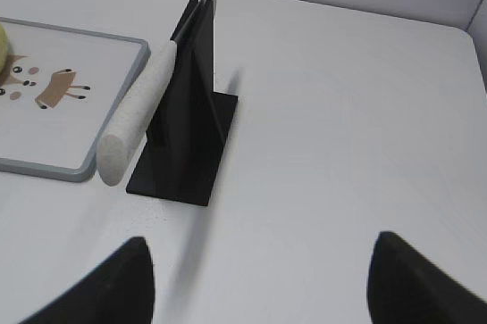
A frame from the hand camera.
the handle depth (from camera): 25.9 cm
the handle width: 2.2 cm
